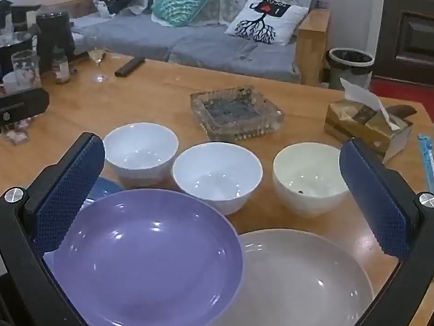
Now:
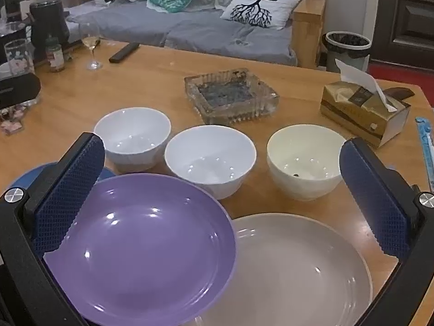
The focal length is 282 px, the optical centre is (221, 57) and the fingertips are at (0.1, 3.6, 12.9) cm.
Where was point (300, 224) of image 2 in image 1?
[305, 239]
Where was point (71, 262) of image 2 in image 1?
[77, 273]
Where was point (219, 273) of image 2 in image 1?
[226, 287]
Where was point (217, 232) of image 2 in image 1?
[224, 247]
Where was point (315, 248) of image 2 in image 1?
[319, 263]
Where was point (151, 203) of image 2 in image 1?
[158, 218]
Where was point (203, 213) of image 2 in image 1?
[210, 228]
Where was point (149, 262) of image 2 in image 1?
[155, 275]
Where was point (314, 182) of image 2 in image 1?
[317, 199]
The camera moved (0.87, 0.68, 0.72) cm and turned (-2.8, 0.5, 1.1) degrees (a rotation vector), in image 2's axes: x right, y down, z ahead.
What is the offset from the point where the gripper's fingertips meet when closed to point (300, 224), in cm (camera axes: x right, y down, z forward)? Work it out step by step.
Same point in image 1: (305, 239)
Lens distortion: too large to triangulate
Depth: about 27.5 cm
Right of the camera: about 9.2 cm
Down from the camera: about 19.2 cm
Offset = (right, down, depth) - fingertips = (9.2, 19.2, 27.5) - (0.1, 3.6, 12.9) = (9.1, 15.6, 14.6) cm
If I closed now, would that point be between the fingertips? no
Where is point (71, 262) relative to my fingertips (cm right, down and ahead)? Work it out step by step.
Same point in image 1: (77, 273)
Lens distortion: too large to triangulate
Depth: about 20.9 cm
Right of the camera: about -16.0 cm
Down from the camera: about 22.0 cm
Offset = (right, down, depth) - fingertips = (-16.0, 22.0, 20.9) - (0.1, 3.6, 12.9) = (-16.1, 18.4, 8.0) cm
If I closed now, would that point be between the fingertips? no
